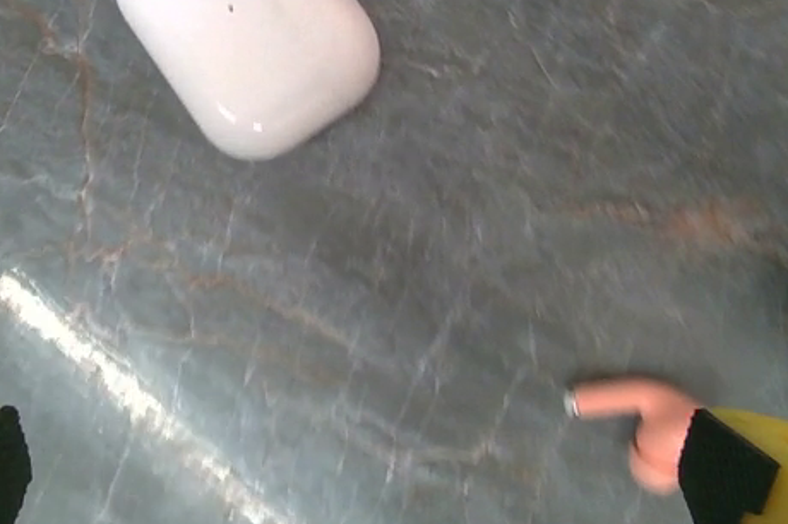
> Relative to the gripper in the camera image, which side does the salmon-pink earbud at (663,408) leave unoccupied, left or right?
Left
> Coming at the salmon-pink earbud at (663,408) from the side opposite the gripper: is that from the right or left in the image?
Right
